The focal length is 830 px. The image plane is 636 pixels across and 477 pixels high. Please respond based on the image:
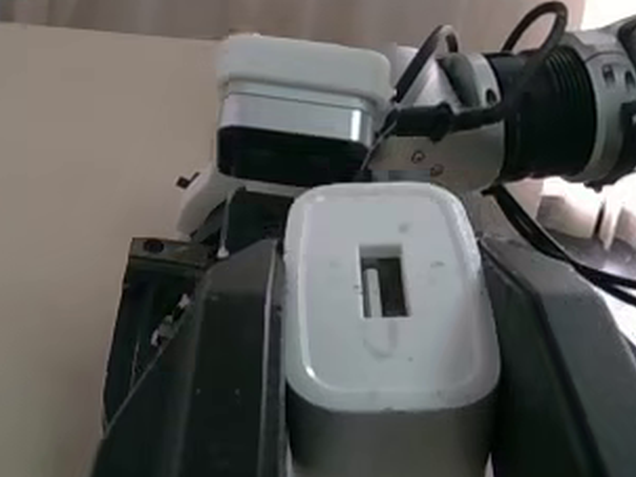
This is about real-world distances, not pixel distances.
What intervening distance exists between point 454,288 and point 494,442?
0.017 meters

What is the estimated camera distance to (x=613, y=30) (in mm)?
359

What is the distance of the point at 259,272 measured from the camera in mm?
89

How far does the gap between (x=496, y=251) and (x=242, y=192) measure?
162 mm

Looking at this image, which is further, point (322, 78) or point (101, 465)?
point (322, 78)

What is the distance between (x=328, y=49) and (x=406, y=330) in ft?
0.507

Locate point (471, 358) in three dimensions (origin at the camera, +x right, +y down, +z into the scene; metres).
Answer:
(0.015, 0.012, 0.083)

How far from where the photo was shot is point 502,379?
83mm

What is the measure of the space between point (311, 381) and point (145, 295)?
17.4 centimetres

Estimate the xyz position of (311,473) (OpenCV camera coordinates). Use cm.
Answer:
(-0.1, 2.4, 8.6)

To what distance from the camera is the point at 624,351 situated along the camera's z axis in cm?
7.2

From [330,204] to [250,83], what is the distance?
124 mm

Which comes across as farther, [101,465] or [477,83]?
[477,83]

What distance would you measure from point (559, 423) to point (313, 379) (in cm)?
2.5

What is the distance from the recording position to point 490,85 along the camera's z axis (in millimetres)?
345

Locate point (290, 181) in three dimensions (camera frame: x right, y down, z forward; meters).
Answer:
(-0.008, -0.017, 0.242)

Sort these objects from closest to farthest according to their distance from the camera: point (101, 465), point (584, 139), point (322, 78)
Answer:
point (101, 465)
point (322, 78)
point (584, 139)

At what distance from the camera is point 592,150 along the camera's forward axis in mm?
344

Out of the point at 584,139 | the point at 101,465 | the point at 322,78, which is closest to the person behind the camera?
the point at 101,465

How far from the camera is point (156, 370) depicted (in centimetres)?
7.3

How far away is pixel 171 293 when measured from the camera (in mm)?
251

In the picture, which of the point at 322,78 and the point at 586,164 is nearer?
the point at 322,78

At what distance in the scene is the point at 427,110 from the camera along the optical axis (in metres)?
0.326
